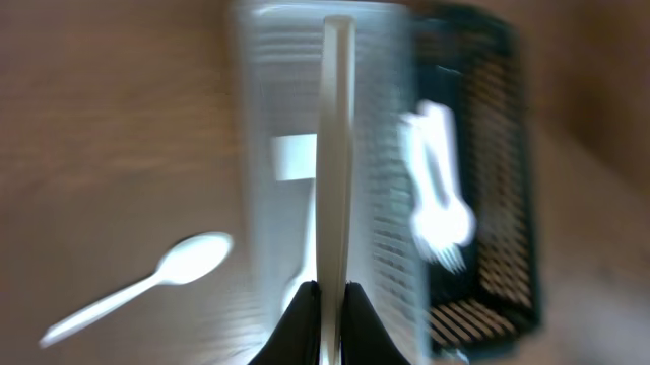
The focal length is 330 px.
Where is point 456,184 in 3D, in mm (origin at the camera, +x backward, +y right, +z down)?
(-362, 142, 1)

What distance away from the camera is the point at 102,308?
0.29 metres

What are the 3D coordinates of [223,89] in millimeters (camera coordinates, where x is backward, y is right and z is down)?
(-321, -101, -91)

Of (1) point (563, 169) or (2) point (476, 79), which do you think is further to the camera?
(1) point (563, 169)

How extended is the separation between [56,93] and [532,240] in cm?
45.0

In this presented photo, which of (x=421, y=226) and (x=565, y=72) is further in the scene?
(x=565, y=72)

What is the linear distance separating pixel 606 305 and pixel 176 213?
1.747 ft

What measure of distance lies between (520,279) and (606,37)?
359 mm

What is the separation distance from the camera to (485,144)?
0.34 metres

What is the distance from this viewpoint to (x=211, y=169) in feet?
1.04

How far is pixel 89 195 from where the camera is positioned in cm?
29.3

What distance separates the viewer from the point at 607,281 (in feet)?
1.39

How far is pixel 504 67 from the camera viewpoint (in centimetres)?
31.5

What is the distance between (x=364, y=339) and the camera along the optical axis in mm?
61

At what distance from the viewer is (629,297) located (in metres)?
0.43

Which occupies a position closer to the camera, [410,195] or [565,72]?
[410,195]

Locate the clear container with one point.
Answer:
(264, 152)

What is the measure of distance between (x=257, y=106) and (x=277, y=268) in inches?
6.38
